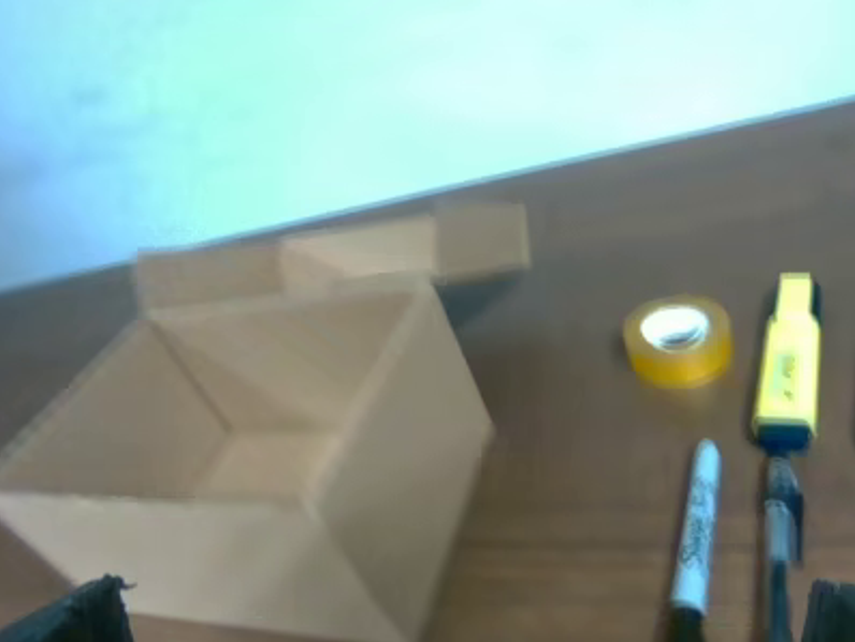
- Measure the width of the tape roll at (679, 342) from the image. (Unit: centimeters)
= 5.3
